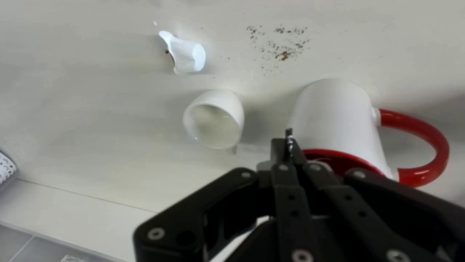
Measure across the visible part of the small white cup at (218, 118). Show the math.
True size ≈ 6.1 cm
Edge pixels: (184, 112), (244, 124)
Size in pixels = √((244 − 184)² + (124 − 112)²) = 61 px
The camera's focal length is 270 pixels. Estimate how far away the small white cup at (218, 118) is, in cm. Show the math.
Distance = focal length × true size / size in pixels = 270 × 6.1 / 61 = 27.0 cm
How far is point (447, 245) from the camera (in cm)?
9.0
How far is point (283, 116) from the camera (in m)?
0.297
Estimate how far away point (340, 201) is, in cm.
9.5
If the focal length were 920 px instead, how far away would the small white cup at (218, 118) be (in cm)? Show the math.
Distance = focal length × true size / size in pixels = 920 × 6.1 / 61 = 92.0 cm
